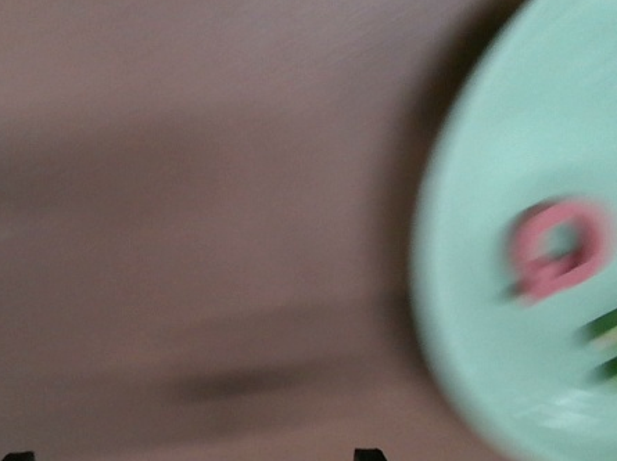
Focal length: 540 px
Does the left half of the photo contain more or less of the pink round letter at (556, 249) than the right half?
less
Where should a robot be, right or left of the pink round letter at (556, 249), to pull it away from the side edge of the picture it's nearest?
left
